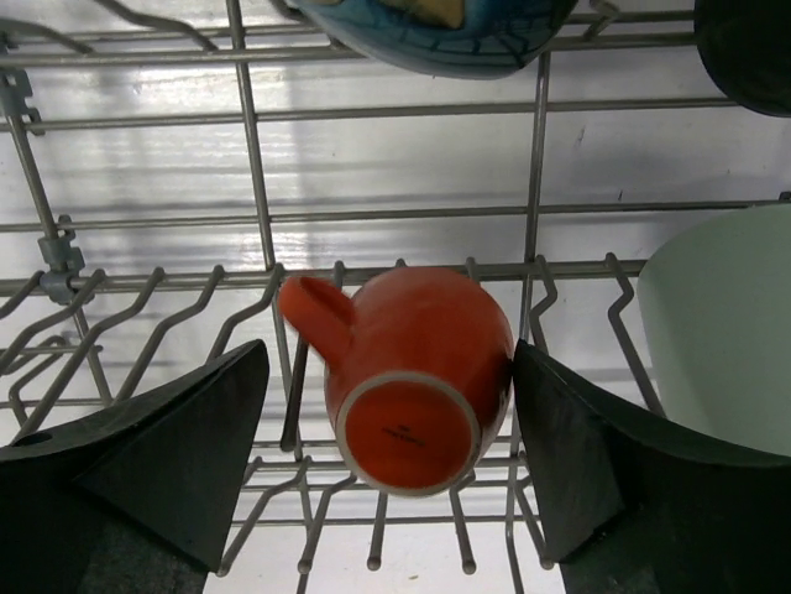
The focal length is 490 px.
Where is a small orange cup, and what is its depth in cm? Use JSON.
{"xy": [408, 371], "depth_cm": 11.5}
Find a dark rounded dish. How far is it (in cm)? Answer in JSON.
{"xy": [748, 50], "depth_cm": 14.0}
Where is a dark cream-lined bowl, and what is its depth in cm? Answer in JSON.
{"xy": [433, 31], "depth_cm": 10.4}
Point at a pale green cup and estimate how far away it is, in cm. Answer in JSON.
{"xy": [723, 322], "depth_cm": 15.4}
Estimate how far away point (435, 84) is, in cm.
19.1
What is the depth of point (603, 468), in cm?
7.9
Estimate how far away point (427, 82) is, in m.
0.190
